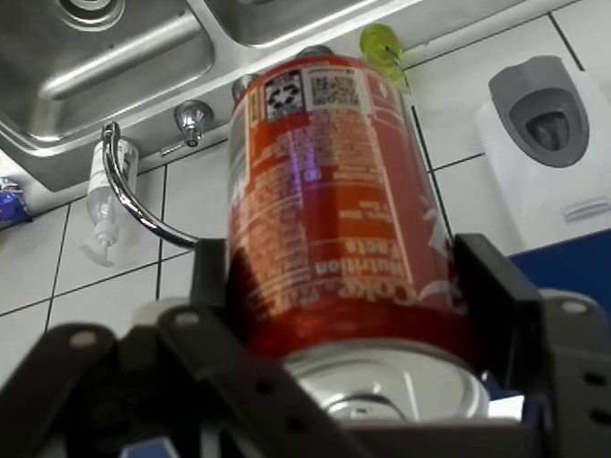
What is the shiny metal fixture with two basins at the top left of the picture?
A stainless steel sink
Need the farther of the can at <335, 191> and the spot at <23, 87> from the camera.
The spot at <23, 87>
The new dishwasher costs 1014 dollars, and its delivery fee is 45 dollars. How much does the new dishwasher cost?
The new dishwasher costs 1014 dollars.
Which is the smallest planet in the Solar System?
Mercury
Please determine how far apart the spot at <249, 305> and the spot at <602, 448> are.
Roughly 2.9 inches
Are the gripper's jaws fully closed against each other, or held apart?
They are held apart, with an object between them.
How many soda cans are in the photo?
One
